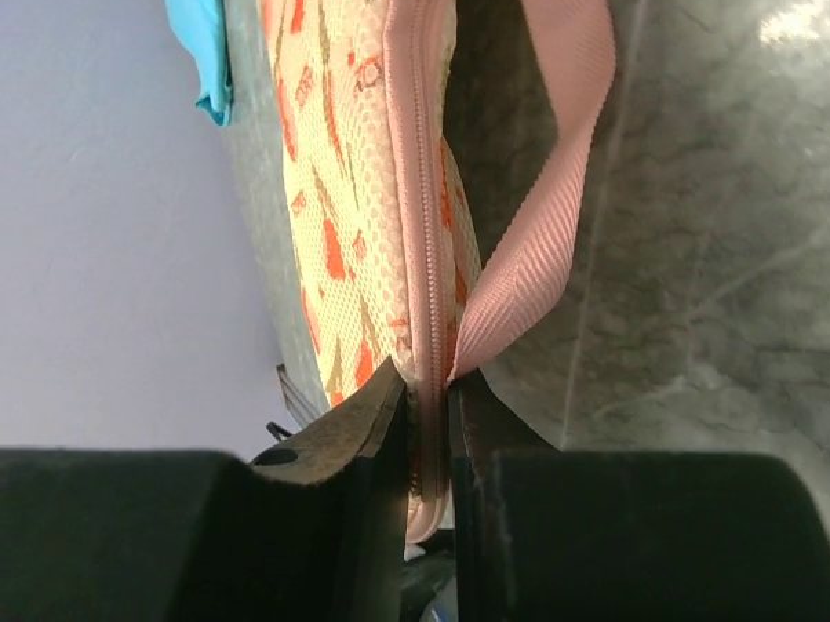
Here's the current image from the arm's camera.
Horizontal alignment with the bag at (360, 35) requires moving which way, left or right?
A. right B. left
B
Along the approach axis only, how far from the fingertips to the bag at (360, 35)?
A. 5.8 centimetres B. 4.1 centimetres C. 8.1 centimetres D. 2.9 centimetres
B
